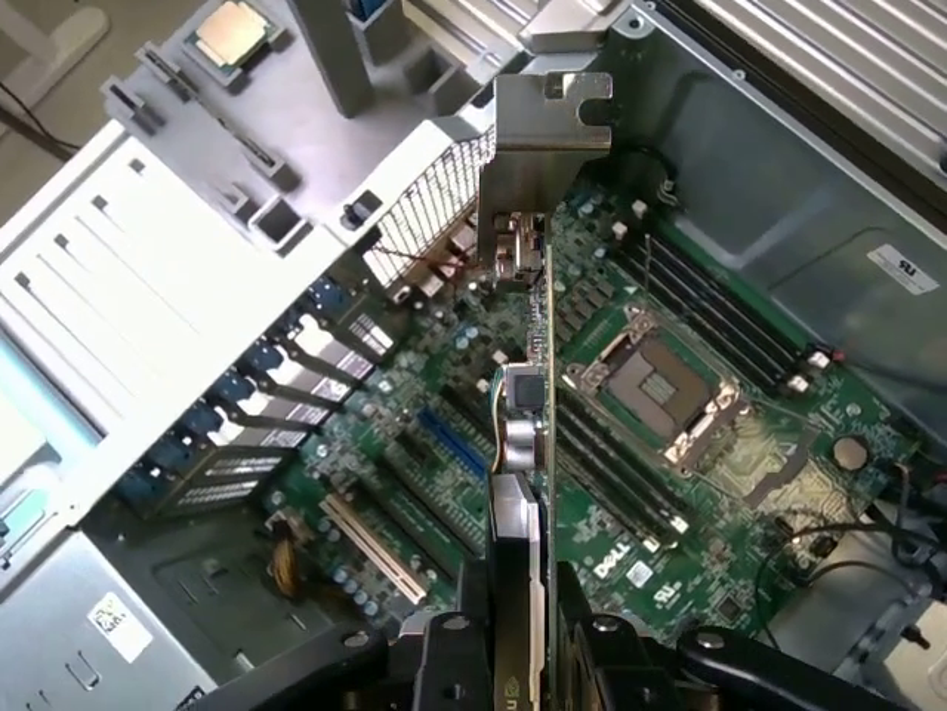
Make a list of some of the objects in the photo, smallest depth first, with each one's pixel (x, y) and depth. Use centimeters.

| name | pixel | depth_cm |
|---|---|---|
| green motherboard | [699, 427] | 36.7 |
| cpu processor | [224, 42] | 42.6 |

